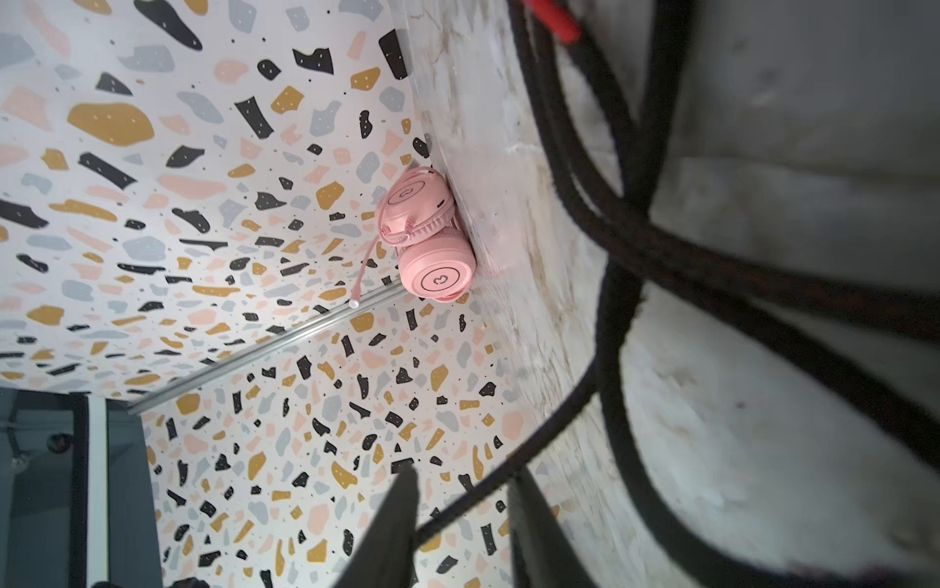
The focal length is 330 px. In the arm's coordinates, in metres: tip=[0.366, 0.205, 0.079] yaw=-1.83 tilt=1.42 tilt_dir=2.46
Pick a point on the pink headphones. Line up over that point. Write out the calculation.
Pink headphones: pixel (416, 213)
Spot straight below the gripper: (661, 399)
Error right in the image ~ -0.137 m
Error up in the image ~ -0.285 m (measured parallel to the ground, though from here the point appears above the landing spot)
Image right, in the arm's axes = (cos(yaw), sin(yaw)) = (cos(-1.83), sin(-1.83)) = (-0.256, -0.967)
Image up, in the arm's axes = (-sin(yaw), cos(yaw)) = (0.967, -0.256)
Move = error right * image right + error up * image up = -0.137 * (-0.256, -0.967) + (-0.285) * (0.967, -0.256) = (-0.241, 0.205) m
Target = tip + move = (0.366, 0.205) + (-0.241, 0.205) = (0.125, 0.410) m
Distance to move = sqrt((-0.241)**2 + 0.205**2) = 0.316 m
Lined up before moving (within 0.02 m)? 0.316 >= 0.02, so no
